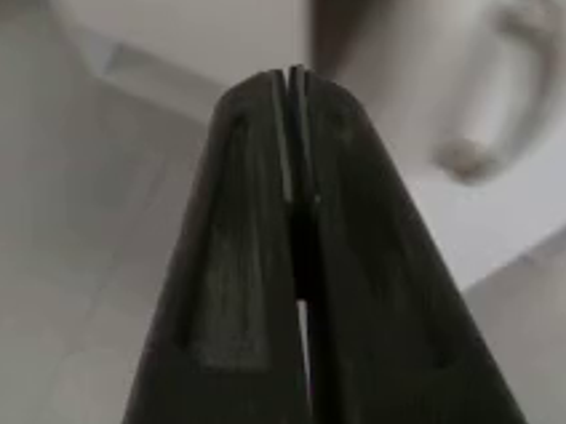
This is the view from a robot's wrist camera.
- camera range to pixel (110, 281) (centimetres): 100.6
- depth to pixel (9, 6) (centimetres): 109.8
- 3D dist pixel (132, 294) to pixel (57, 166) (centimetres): 18.7
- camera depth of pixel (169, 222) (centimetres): 102.2
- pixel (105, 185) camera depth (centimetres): 103.8
